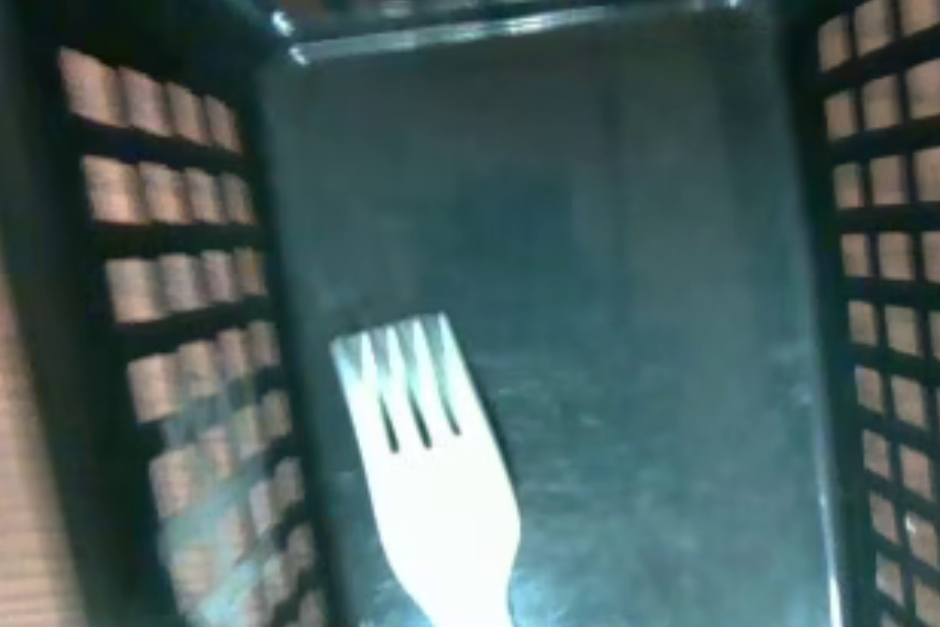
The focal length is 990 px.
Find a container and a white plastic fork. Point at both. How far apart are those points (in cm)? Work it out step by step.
Container: at (704, 138), depth ~ 19.4 cm
White plastic fork: at (433, 461), depth ~ 19.8 cm
Offset in the image plane ~ 8.3 cm
Depth offset = 19.8 - 19.4 = 0.4 cm
Straight-line distance = sqrt(offset in the image plane**2 + depth offset**2) = sqrt(8.3**2 + 0.4**2) = 8.3 cm
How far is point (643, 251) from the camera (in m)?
0.195
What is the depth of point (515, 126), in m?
0.190
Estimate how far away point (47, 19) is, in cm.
11.3
